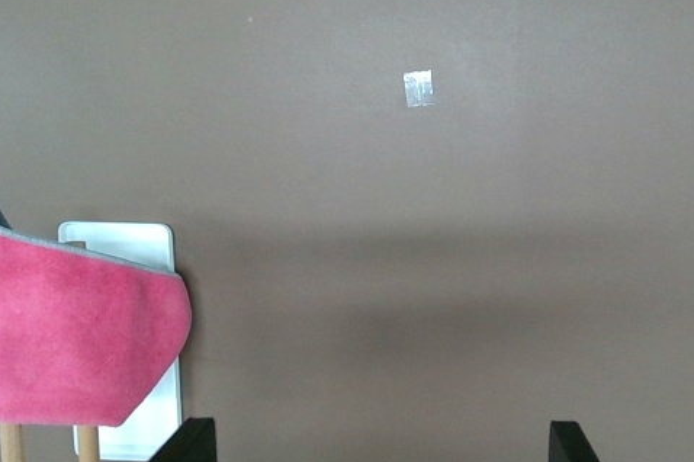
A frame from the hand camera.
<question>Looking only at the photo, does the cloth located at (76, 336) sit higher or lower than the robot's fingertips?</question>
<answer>Higher</answer>
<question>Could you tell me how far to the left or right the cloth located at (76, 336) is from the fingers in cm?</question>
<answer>Left 25.2 centimetres</answer>
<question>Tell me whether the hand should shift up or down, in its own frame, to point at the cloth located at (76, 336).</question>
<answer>Down</answer>
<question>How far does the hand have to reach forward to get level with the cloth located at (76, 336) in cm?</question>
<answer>25.6 centimetres</answer>
